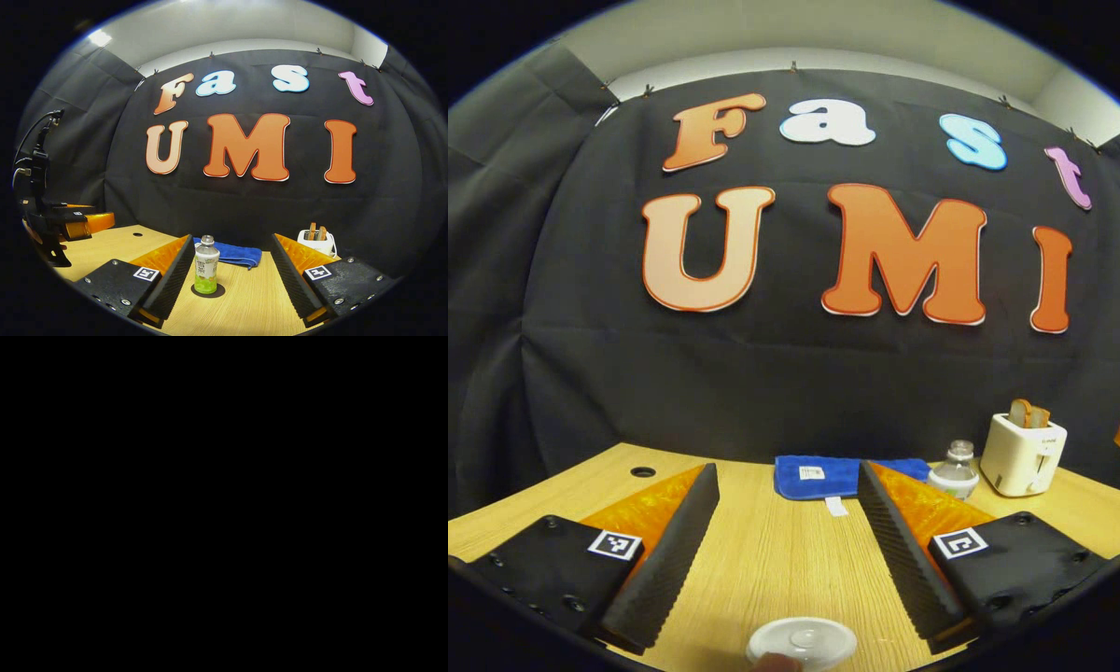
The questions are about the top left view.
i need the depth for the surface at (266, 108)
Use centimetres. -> roughly 60.8 cm
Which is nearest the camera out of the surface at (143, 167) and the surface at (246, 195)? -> the surface at (246, 195)
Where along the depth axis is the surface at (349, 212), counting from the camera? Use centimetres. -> roughly 42.4 cm
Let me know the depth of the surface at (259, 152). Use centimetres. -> roughly 58.3 cm
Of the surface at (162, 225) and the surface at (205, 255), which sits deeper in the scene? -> the surface at (162, 225)
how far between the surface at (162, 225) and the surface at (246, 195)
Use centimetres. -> roughly 48.6 cm
